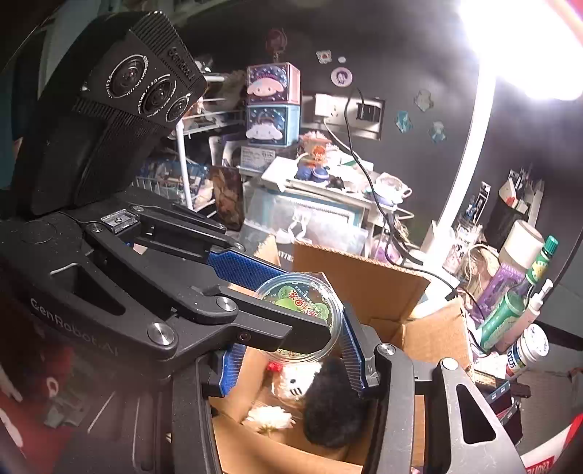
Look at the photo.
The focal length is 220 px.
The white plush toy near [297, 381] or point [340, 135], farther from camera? From the camera's viewpoint, the farther of the white plush toy near [297, 381] and point [340, 135] is point [340, 135].
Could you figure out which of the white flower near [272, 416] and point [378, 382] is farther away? Given the white flower near [272, 416] and point [378, 382], the farther one from the lens is the white flower near [272, 416].
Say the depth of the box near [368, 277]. The box near [368, 277] is at a depth of 19.6cm.
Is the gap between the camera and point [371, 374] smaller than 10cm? Yes.
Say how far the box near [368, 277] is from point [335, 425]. The distance of the box near [368, 277] from point [335, 425] is about 15.6cm.
